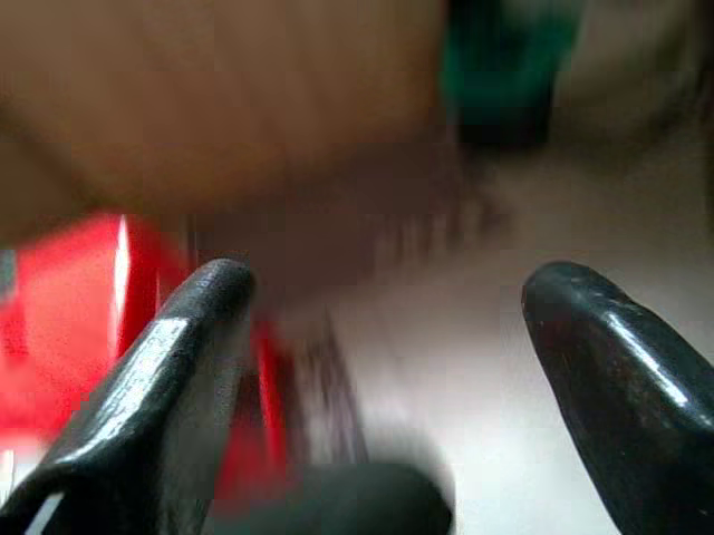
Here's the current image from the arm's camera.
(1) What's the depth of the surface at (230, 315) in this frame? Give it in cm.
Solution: around 8.5 centimetres
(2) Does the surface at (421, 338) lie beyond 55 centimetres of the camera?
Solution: yes
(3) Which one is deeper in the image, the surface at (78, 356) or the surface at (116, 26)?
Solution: the surface at (116, 26)
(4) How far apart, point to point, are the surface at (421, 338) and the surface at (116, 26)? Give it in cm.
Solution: around 83.5 centimetres
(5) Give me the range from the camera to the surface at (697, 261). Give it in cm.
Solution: around 81.5 centimetres
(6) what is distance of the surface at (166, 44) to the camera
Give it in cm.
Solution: around 91.6 centimetres
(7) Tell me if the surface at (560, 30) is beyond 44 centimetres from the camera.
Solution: yes
